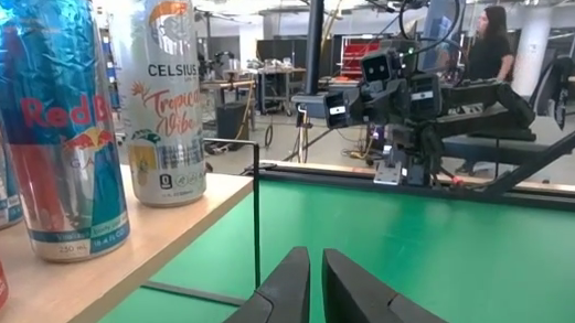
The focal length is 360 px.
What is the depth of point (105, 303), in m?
0.173
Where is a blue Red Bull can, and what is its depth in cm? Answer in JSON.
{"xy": [45, 65], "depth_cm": 16.5}
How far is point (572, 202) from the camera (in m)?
0.620
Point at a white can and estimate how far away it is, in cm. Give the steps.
Position in the image: (153, 36)
Endpoints: (122, 104), (200, 98)
Size in pixels = √((200 − 122)² + (104 − 98)²) = 78 px
Actual size ≈ 5.4 cm
Depth = focal length × actual size / size in pixels = 360 × 5.4 / 78 = 24.9 cm
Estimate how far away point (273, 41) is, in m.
4.900
